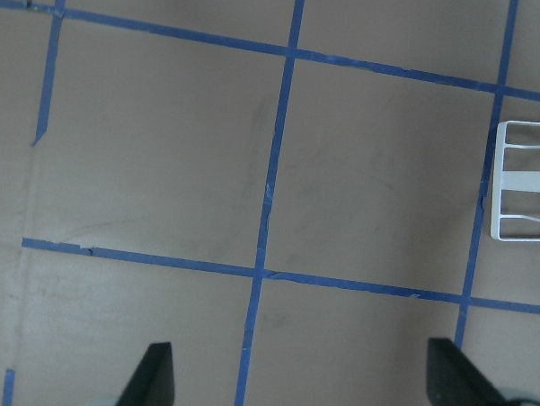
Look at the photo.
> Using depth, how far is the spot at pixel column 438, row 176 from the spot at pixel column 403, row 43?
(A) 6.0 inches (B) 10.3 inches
A
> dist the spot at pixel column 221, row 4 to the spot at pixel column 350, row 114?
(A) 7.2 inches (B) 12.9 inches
A
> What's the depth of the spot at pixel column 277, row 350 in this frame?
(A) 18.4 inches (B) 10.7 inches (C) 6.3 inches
A
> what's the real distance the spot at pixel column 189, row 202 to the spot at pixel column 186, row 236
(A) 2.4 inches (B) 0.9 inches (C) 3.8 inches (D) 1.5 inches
D
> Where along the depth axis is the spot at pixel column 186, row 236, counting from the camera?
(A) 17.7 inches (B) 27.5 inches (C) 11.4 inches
A
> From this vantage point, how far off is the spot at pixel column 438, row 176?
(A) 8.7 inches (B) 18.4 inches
B
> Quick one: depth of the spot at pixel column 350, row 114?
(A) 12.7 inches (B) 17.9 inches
B
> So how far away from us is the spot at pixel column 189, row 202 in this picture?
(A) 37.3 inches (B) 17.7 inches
B
